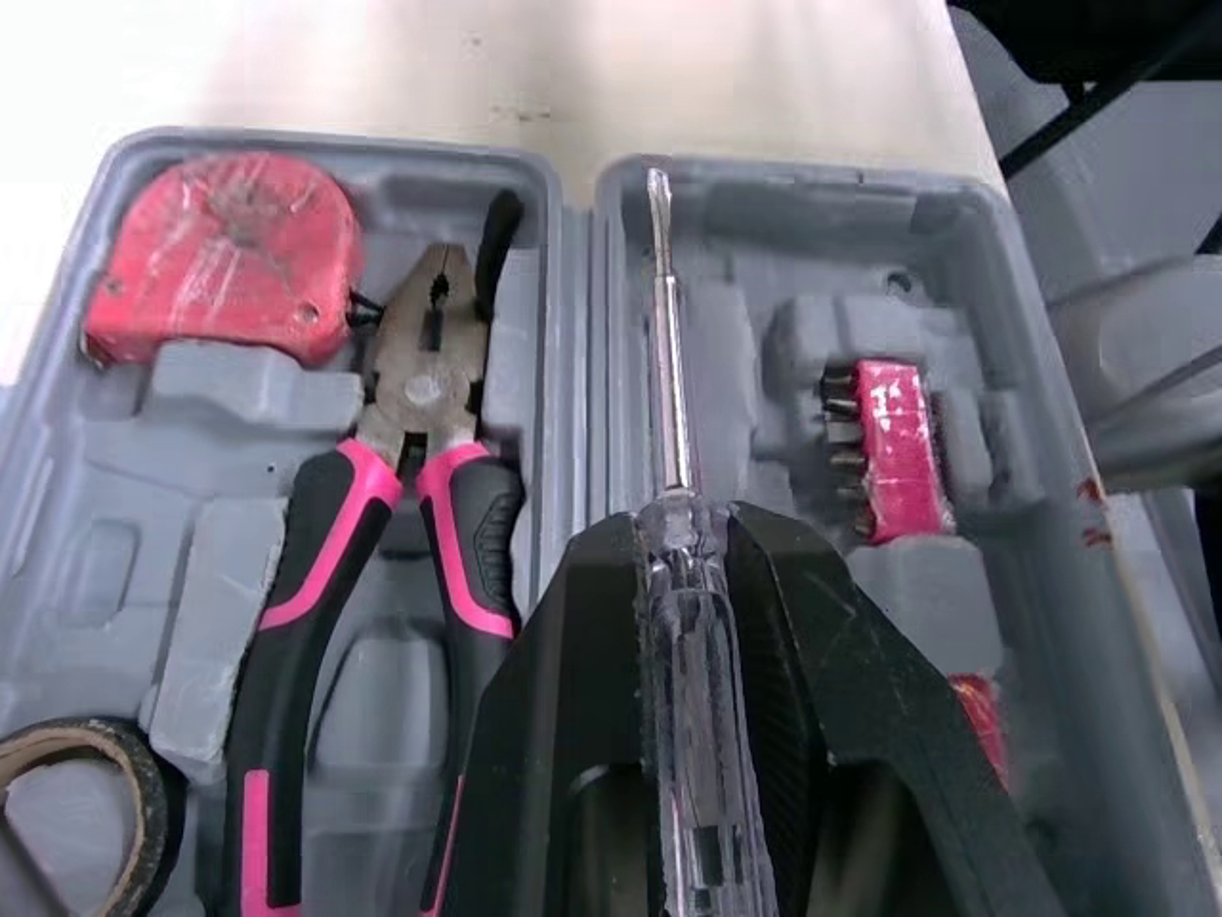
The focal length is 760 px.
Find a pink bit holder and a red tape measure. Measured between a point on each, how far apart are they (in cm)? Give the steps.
Pink bit holder: pixel (898, 449), depth ≈ 17.4 cm
Red tape measure: pixel (220, 258), depth ≈ 17.9 cm
Offset across the image ≈ 16.7 cm
Depth offset = 17.9 - 17.4 = 0.5 cm
Distance = sqrt(offset across the image^2 + depth offset^2) = sqrt(16.7^2 + 0.5^2) = 16.7 cm
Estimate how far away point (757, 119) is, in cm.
24.2
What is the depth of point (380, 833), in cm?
14.4
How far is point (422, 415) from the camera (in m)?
0.17
